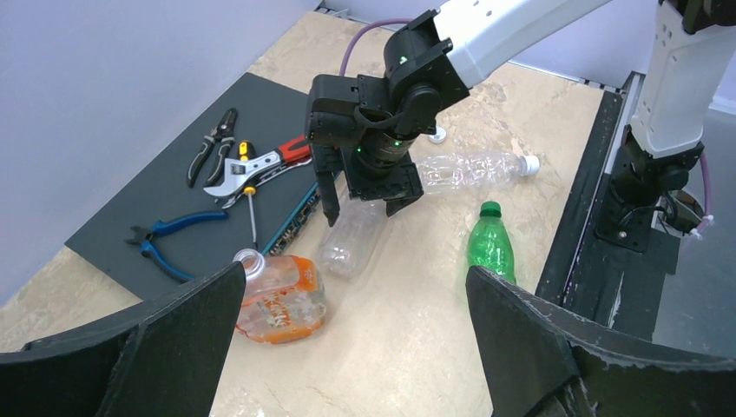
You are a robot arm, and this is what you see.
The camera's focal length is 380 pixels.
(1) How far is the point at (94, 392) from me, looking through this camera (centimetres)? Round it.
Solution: roughly 7 centimetres
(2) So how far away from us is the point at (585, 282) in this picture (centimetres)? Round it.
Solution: roughly 53 centimetres
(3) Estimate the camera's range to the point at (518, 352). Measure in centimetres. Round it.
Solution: roughly 10 centimetres
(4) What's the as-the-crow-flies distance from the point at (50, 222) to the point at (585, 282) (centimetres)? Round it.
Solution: roughly 82 centimetres
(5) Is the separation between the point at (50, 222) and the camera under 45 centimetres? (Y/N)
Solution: N
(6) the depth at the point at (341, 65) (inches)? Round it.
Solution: roughly 31 inches
